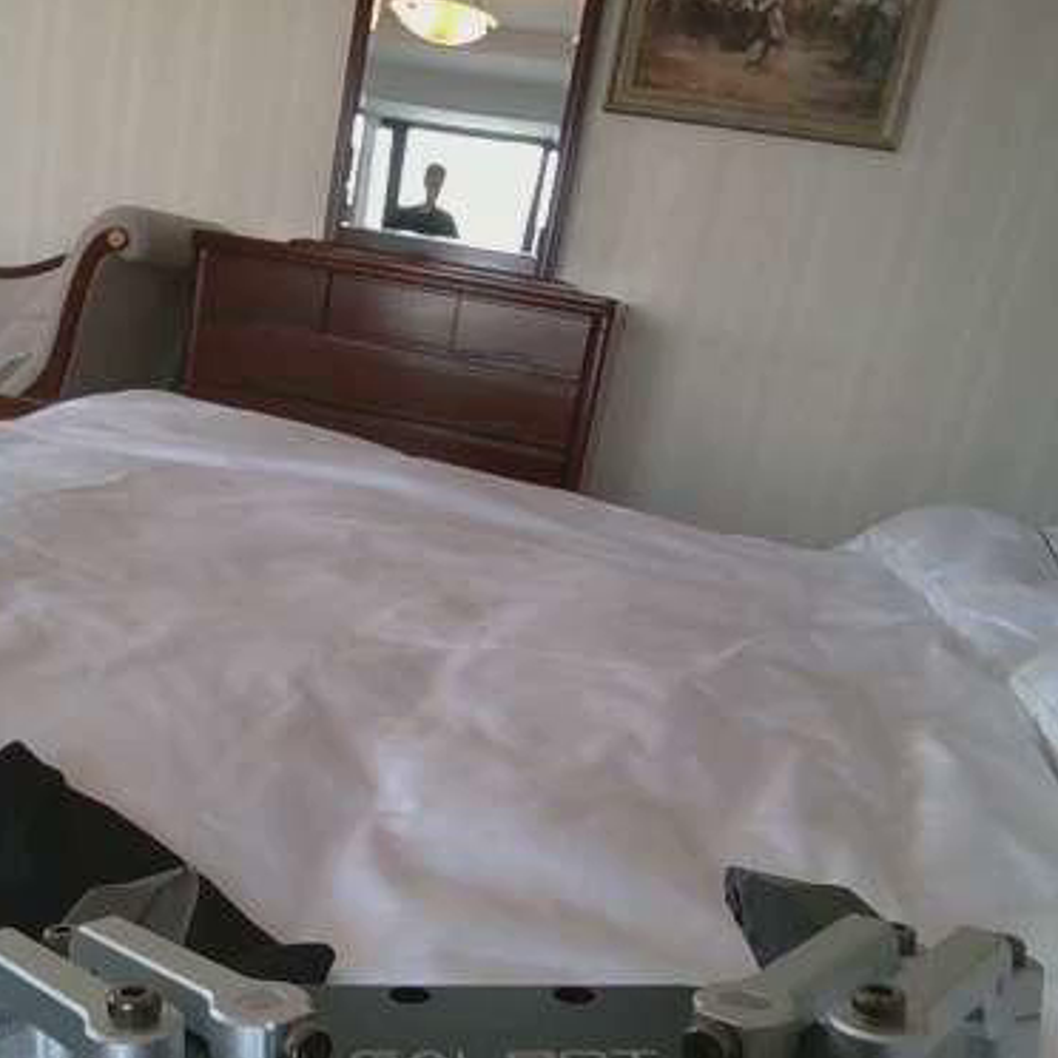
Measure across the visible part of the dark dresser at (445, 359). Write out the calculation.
True size ≈ 112.5 cm
Edges: (194, 300), (598, 395)
Apparent size = sqrt((598 - 194)^2 + (395 - 300)^2) = 415 px
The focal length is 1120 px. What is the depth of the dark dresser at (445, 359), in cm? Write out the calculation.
Depth = focal length * true size / apparent size = 1120 * 112.5 / 415 = 303.6 cm
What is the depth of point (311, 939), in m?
0.44
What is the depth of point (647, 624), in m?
0.82
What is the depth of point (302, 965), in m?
0.40
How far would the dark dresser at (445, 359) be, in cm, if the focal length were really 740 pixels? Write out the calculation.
Depth = focal length * true size / apparent size = 740 * 112.5 / 415 = 200.6 cm
